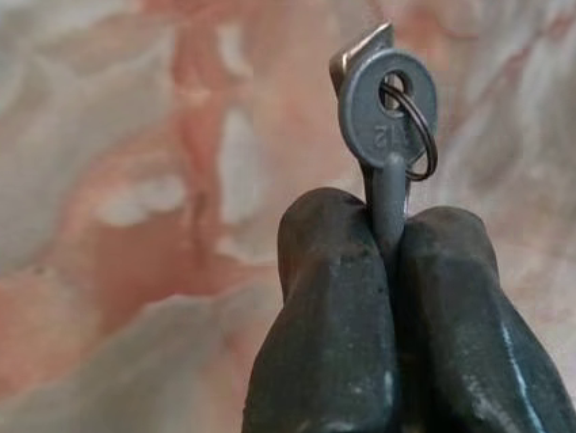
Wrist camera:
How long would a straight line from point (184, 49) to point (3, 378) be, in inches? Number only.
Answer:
3.4
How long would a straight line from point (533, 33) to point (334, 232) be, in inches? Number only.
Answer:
9.8
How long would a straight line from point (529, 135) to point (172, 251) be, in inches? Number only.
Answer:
10.0
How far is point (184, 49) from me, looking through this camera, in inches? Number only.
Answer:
5.3
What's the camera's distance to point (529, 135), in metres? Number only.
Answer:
0.324
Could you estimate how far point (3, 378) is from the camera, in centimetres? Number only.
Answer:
13.1
